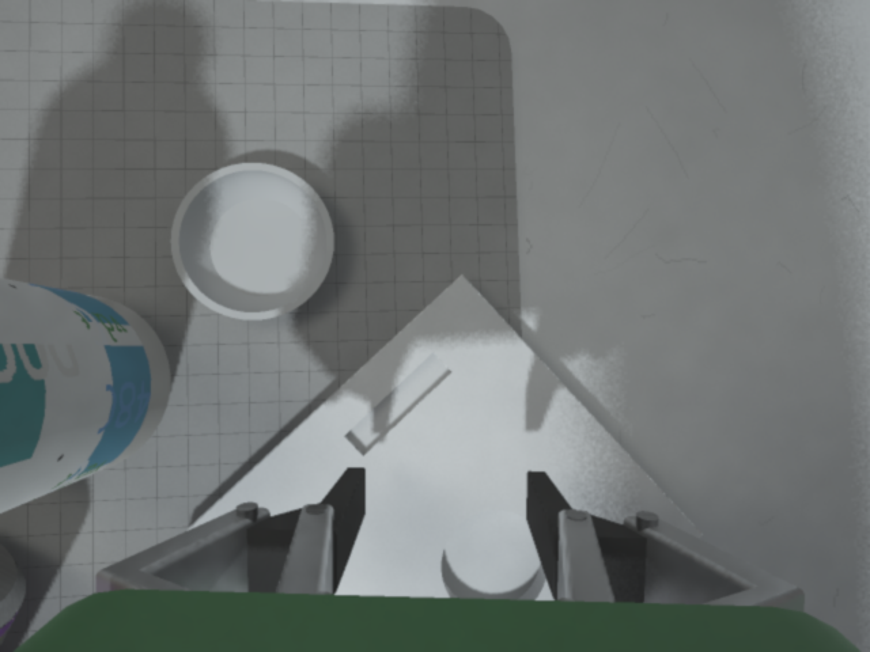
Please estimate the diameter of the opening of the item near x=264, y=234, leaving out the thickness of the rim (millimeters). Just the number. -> 47
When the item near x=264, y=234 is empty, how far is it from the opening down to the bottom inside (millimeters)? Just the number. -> 10
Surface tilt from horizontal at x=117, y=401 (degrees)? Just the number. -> 90
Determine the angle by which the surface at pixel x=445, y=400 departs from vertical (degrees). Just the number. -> 90
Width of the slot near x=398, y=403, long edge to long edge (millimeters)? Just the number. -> 9
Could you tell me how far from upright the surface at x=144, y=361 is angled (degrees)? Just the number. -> 1
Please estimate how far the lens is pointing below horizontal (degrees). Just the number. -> 84
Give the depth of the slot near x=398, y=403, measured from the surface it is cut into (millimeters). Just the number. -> 4
